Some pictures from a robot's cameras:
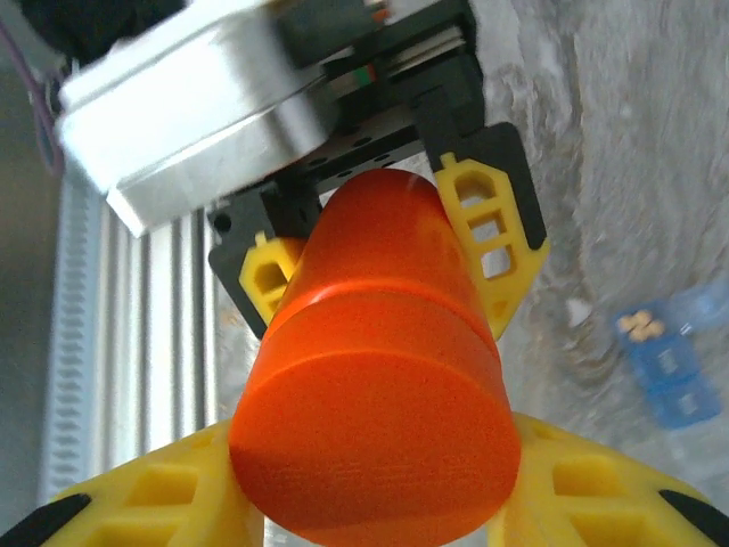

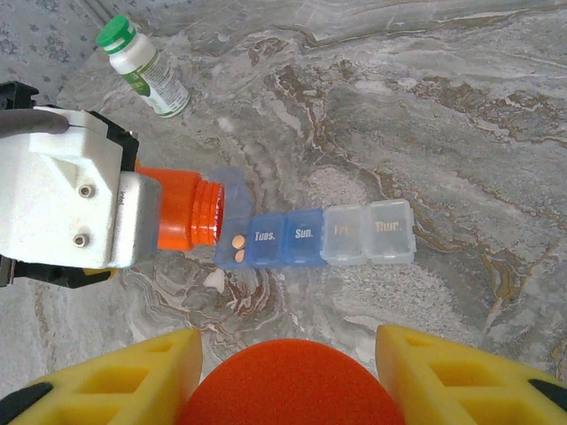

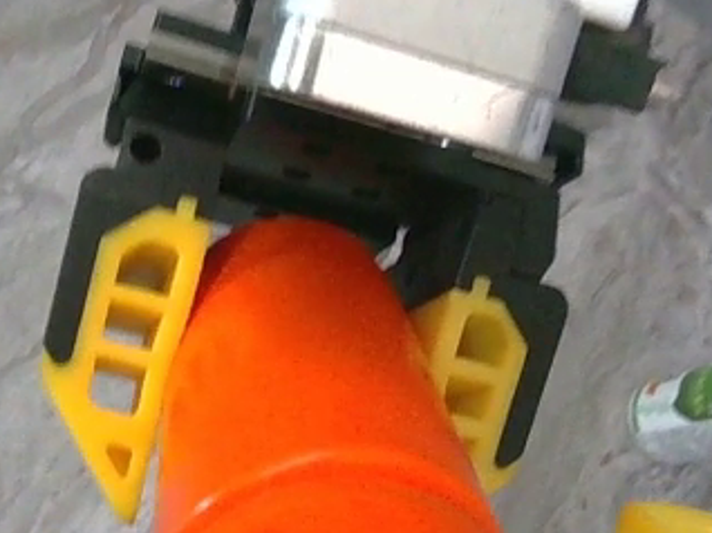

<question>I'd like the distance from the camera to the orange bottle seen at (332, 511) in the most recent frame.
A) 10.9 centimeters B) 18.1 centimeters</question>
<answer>A)</answer>
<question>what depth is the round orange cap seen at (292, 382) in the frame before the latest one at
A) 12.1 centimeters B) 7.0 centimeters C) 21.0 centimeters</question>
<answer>B)</answer>
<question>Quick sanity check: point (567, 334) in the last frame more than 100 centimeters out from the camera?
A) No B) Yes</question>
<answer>A)</answer>
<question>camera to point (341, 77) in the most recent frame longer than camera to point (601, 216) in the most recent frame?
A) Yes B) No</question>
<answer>B)</answer>
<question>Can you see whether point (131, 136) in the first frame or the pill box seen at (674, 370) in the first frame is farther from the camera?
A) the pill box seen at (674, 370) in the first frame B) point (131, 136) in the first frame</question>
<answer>A)</answer>
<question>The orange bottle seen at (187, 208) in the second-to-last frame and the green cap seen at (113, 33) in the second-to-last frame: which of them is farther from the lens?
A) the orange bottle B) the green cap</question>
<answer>B)</answer>
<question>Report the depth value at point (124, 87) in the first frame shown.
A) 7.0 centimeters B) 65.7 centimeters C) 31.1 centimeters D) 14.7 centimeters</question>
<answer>A)</answer>
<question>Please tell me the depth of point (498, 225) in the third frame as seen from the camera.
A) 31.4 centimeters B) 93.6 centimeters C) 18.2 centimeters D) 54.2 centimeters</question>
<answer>C)</answer>
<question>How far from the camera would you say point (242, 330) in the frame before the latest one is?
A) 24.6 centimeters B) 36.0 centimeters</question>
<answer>A)</answer>
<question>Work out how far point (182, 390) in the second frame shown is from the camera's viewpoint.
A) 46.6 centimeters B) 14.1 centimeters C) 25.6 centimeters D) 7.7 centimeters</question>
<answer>D)</answer>
